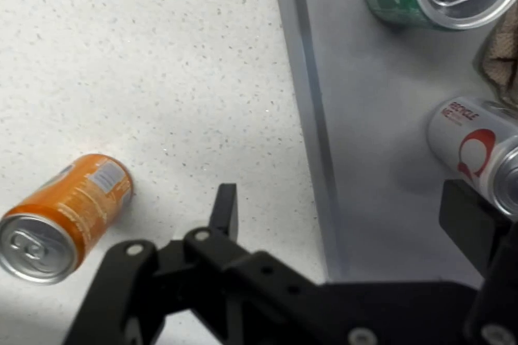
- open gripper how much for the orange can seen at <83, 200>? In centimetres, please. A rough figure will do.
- The orange can seen at <83, 200>: about 6 cm.
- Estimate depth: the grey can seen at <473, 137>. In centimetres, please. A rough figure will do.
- 24 cm.
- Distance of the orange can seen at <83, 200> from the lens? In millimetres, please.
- Maybe 266 mm.
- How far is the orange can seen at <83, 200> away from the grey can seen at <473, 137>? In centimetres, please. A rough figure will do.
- About 26 cm, straight-line.
